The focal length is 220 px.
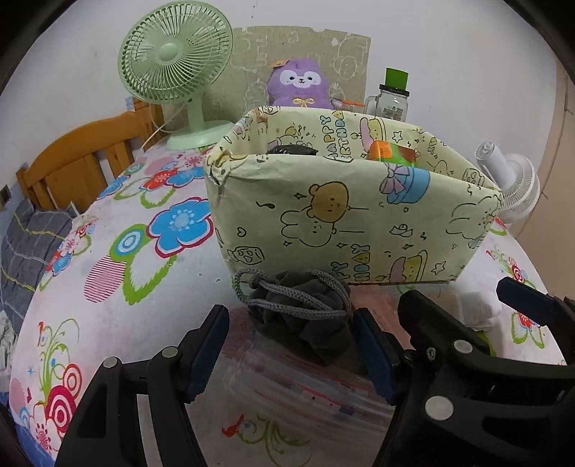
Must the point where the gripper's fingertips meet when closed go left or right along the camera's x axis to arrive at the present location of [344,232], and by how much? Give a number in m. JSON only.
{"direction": "right", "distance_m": 0.030}

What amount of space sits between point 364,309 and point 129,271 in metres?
0.199

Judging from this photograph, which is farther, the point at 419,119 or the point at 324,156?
the point at 419,119

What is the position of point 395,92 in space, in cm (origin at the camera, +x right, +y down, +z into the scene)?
(23.1, -34.6, 34.8)

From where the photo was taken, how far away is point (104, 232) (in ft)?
0.670

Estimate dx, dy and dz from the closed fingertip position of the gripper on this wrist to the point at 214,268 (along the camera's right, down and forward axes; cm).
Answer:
(-6.2, -2.0, 4.4)

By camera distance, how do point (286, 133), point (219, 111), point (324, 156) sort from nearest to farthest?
point (324, 156) → point (286, 133) → point (219, 111)

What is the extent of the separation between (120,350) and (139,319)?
3.1cm

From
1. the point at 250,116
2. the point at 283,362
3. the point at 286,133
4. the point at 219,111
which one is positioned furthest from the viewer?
the point at 219,111

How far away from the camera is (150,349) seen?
0.398 ft

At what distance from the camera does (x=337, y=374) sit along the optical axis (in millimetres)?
118

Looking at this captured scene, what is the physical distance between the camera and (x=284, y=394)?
0.110 metres

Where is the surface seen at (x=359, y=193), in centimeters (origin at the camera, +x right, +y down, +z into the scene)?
(3.3, -2.7, 9.7)

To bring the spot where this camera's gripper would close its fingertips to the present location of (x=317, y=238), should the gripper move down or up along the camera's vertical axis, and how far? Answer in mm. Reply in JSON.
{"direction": "up", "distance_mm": 41}

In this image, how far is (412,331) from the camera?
0.240 feet

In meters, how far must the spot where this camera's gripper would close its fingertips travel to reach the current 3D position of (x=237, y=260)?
0.044

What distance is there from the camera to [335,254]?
0.130 meters

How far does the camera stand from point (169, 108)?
1.487 ft

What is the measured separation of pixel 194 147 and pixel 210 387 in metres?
0.425

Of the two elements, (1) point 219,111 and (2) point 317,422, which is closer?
(2) point 317,422

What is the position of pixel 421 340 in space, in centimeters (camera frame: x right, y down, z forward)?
(4.7, 3.2, 6.4)

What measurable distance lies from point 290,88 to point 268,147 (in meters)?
0.280

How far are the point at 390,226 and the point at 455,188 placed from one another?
1.83 inches

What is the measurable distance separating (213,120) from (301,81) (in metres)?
0.267

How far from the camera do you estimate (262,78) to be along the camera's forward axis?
43.3 centimetres

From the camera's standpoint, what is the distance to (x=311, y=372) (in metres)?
0.119

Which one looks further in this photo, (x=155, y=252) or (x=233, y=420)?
(x=155, y=252)
